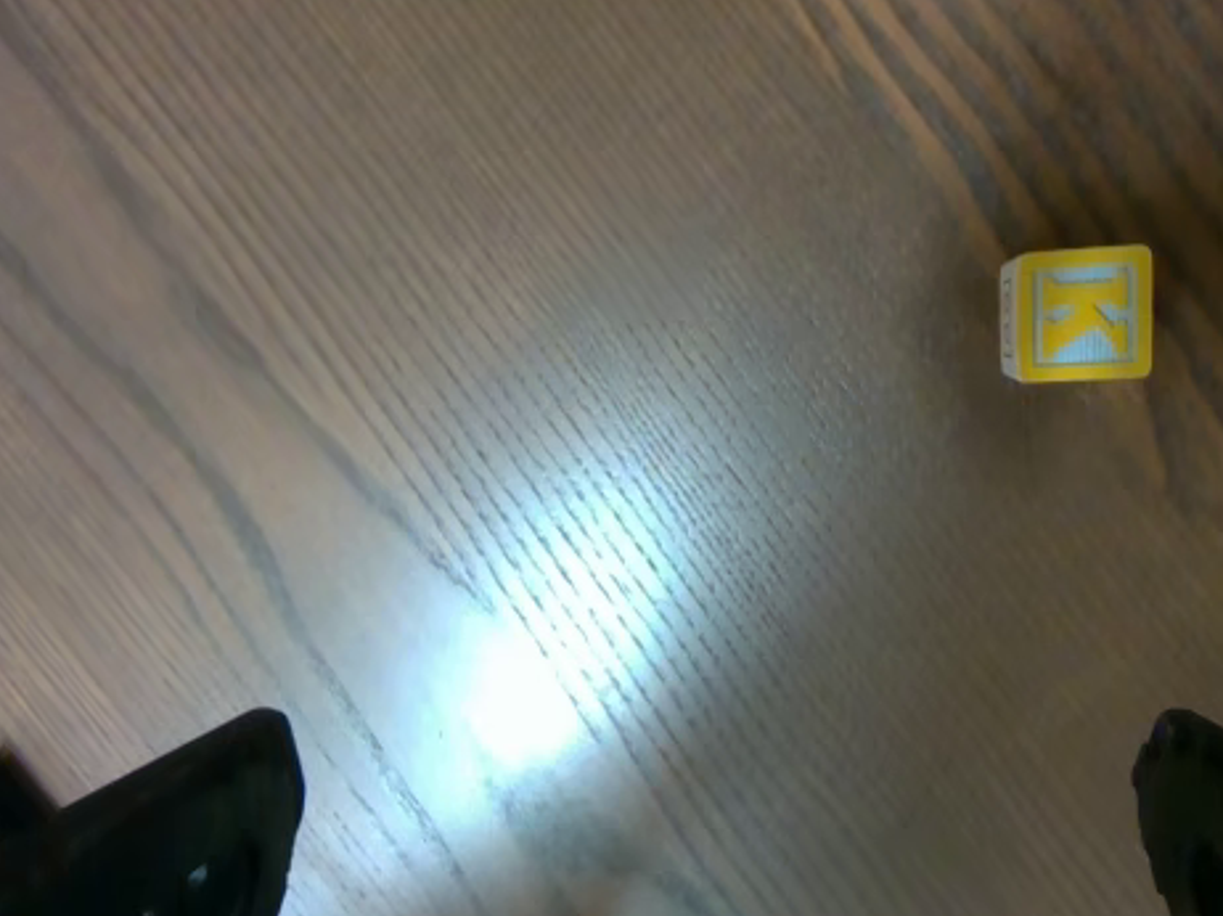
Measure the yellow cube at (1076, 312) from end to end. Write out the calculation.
Actual size ≈ 3.0 cm
Endpoints: (1076, 250), (1076, 379)
Size in the image = 379 - 250 = 129 px
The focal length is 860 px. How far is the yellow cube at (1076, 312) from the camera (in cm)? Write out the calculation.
Distance from the camera = focal length · actual size / size in the image = 860 · 3.0 / 129 = 20.0 cm
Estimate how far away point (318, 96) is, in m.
0.26
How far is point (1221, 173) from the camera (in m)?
0.21
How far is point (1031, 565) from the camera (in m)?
0.24
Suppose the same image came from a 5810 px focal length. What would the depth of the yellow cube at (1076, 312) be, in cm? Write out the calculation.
Distance from the camera = focal length · actual size / size in the image = 5810 · 3.0 / 129 = 135.1 cm
